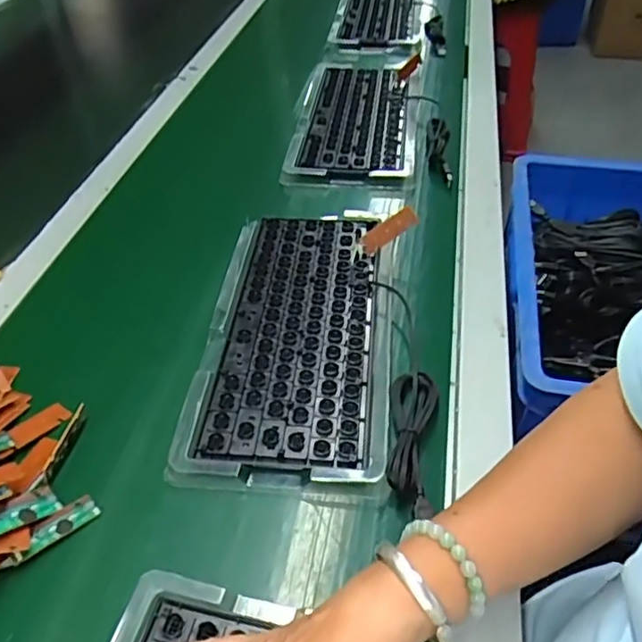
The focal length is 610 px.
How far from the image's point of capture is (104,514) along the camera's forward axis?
41.9 cm

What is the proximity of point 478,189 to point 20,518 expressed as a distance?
1.741ft

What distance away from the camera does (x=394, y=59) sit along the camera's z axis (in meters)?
1.081

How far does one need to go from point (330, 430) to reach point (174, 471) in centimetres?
11.4

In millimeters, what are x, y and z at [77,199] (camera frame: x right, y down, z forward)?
(-281, -140, 704)

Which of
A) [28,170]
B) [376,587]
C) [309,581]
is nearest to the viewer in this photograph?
[376,587]

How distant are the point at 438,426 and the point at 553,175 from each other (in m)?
0.498

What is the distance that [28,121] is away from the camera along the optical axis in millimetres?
1722

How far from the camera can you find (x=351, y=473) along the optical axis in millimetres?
414

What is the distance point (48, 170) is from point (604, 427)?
198.3 cm

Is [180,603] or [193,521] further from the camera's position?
[193,521]

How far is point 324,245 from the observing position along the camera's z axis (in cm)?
61.6

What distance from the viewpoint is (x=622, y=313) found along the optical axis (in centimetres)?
63.1

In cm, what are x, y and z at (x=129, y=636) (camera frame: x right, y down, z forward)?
(-11.0, 18.0, 34.8)

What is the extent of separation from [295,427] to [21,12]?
1.436 meters

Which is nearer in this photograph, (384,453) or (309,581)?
(309,581)

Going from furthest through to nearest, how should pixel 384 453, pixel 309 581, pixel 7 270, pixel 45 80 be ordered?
pixel 45 80 → pixel 7 270 → pixel 384 453 → pixel 309 581

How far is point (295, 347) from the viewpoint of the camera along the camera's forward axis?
510 millimetres

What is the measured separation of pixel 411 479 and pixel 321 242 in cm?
28.4

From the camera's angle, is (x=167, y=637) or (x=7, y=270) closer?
(x=167, y=637)

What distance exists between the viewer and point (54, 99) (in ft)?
5.405

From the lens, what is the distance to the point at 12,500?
1.339 feet

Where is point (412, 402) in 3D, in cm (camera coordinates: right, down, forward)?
(7.1, 6.3, 47.1)
